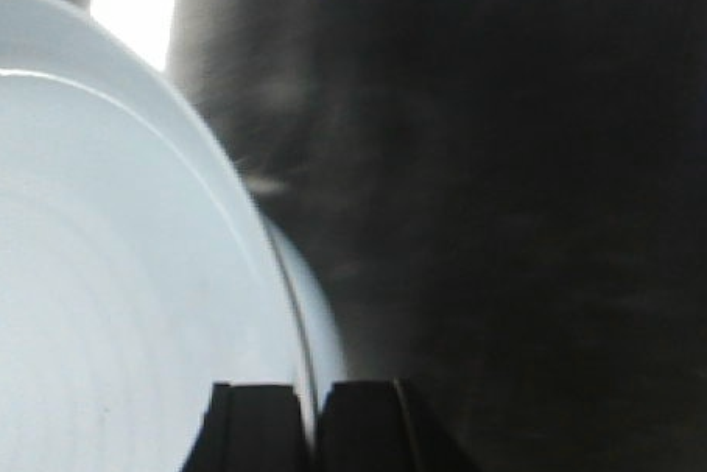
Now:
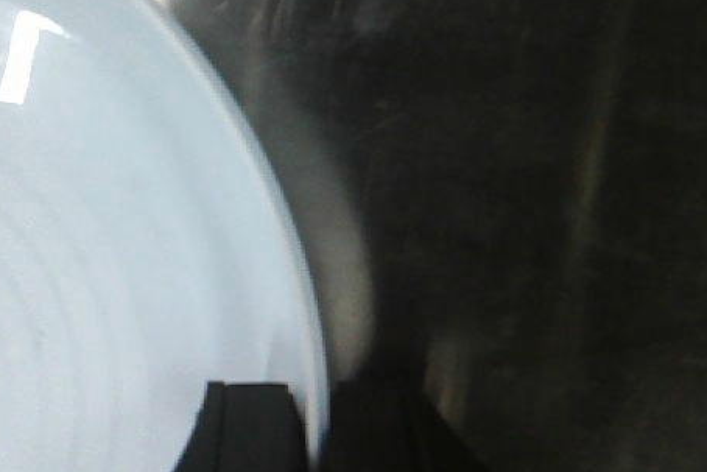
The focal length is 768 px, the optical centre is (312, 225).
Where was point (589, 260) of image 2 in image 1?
[422, 382]
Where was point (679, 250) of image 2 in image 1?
[458, 379]
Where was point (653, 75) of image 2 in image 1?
[448, 307]
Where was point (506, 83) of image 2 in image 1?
[391, 305]
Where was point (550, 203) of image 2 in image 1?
[407, 356]
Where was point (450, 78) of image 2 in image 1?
[368, 301]
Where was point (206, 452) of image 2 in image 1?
on the gripper
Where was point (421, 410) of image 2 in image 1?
on the gripper
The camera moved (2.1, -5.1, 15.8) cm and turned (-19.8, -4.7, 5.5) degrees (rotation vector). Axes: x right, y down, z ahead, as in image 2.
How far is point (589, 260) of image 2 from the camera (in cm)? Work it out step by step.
Same point in image 1: (422, 382)
Lens distortion: small
Corrected for the turn = (422, 382) rotated by (19.8, 4.7, -5.5) degrees = (488, 100)
Parallax in y = 100 - 260 = -160 px
Pixels from centre = 100 - 225 = -125 px
Depth = (focal length * move down - pixels from centre * move ahead) / parallax = (768 * (-5.1) - (-125) * 15.8) / (-160) = (-3916.8 - (-1975)) / (-160) = -1941.8 / (-160) = 12.1 cm
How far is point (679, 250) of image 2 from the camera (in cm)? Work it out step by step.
Same point in image 1: (458, 379)
Lens distortion: small
Corrected for the turn = (458, 379) rotated by (19.8, 4.7, -5.5) degrees = (525, 93)
Parallax in y = 93 - 250 = -157 px
Pixels from centre = 93 - 225 = -132 px
Depth = (focal length * move down - pixels from centre * move ahead) / parallax = (768 * (-5.1) - (-132) * 15.8) / (-157) = (-3916.8 - (-2085.6)) / (-157) = -1831.2 / (-157) = 11.7 cm
